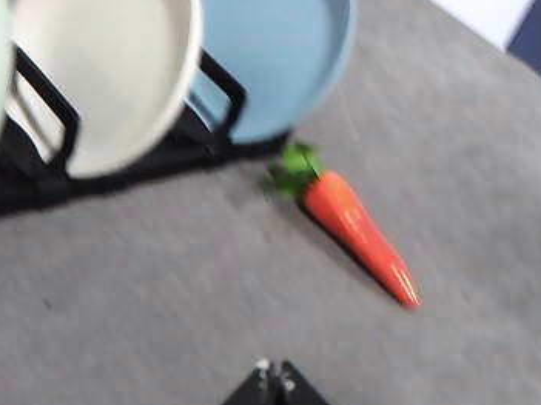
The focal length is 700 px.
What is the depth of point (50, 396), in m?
0.42
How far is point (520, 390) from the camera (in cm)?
54.5
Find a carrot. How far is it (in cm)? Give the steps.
Pixel: (327, 196)
Endpoints: (283, 160), (409, 271)
Apparent size = √((409 - 283)² + (271 - 160)²) = 168 px
Physical size ≈ 14.9 cm
Distance = focal length · physical size / apparent size = 700 · 14.9 / 168 = 62.1 cm
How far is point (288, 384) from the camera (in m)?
0.12
